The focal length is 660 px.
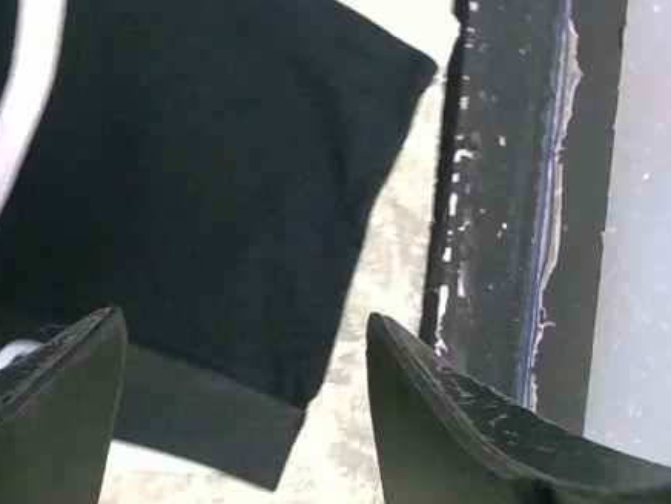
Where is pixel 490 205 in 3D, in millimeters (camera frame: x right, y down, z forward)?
(68, -21, 303)

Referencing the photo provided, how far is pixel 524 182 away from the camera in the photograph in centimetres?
31.5

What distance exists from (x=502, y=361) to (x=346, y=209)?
12.4 cm

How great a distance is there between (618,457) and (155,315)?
0.147 m

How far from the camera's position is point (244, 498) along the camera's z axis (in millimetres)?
233

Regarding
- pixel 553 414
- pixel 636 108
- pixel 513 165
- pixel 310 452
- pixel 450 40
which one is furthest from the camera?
pixel 636 108

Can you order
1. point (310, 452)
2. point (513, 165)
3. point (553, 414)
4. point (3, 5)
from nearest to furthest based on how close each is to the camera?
point (3, 5) < point (310, 452) < point (513, 165) < point (553, 414)

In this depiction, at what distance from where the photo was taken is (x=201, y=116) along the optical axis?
0.204 meters

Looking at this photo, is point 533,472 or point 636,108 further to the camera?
point 636,108

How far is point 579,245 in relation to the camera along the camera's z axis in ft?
1.130

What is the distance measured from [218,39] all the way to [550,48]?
18.1 cm

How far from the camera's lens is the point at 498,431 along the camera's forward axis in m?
0.085

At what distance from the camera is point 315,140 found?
0.233 m

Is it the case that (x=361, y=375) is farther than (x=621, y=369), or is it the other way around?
(x=621, y=369)

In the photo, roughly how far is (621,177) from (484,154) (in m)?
0.109

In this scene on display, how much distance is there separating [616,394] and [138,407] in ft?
0.932

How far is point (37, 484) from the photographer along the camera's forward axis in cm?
9.2

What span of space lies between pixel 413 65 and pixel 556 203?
0.366 feet

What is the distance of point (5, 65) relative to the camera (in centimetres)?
16.6

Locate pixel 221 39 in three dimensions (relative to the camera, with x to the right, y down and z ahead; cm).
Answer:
(-3.6, -6.7, 20.7)

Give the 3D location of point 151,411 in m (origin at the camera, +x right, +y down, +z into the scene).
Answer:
(-0.057, 0.049, 0.199)

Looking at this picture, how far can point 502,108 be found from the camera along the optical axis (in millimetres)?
303

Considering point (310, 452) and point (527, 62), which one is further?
point (527, 62)
